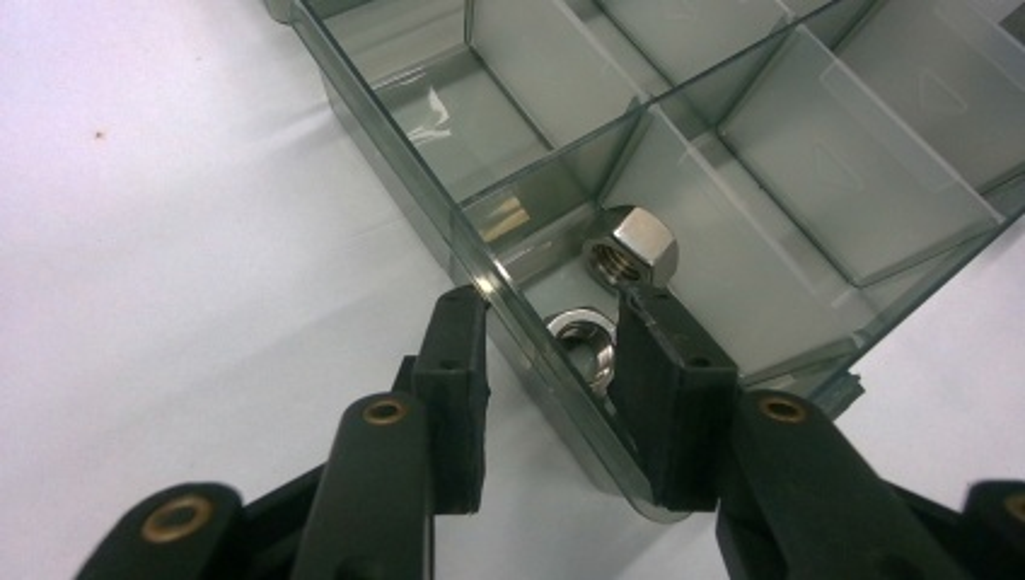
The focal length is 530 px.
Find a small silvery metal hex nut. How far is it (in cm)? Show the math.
Pixel: (632, 252)
Endpoints: (583, 249), (675, 244)
Span in pixels = sqrt((675 - 583)**2 + (249 - 244)**2) = 92 px
True span ~ 2.3 cm
Distance = focal length * true span / span in pixels = 530 * 2.3 / 92 = 13.2 cm
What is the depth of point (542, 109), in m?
0.143
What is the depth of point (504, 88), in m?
0.156
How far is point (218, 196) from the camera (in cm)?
13.4
